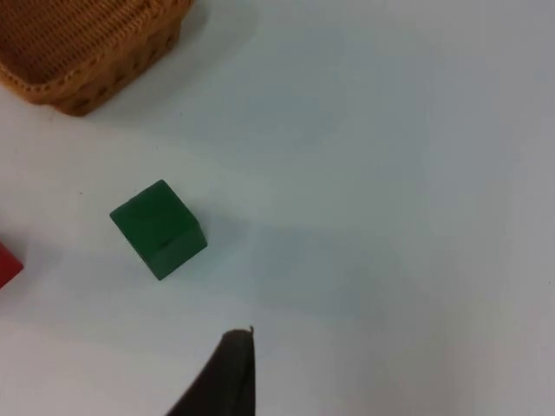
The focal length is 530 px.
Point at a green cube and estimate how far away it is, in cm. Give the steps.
Location: (154, 221)
Opposite edges: (136, 195), (185, 261)
Apparent size = √((185 - 136)² + (261 - 195)²) = 82 px
True size ≈ 6.4 cm
Depth = focal length · true size / apparent size = 530 · 6.4 / 82 = 41.4 cm
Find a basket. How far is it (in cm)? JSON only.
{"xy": [70, 52], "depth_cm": 51.6}
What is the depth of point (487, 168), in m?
0.459
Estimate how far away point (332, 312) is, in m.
0.407
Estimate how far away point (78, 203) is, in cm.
45.5
